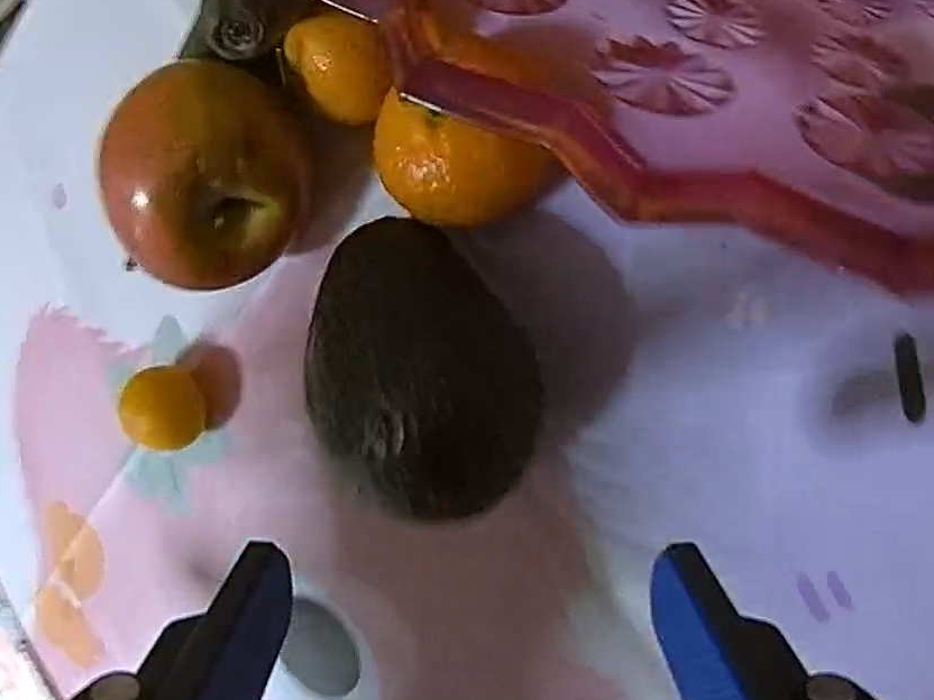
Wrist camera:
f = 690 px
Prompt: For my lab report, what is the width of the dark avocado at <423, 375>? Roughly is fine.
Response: 7 centimeters

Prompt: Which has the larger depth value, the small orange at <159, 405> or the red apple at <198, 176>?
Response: the small orange

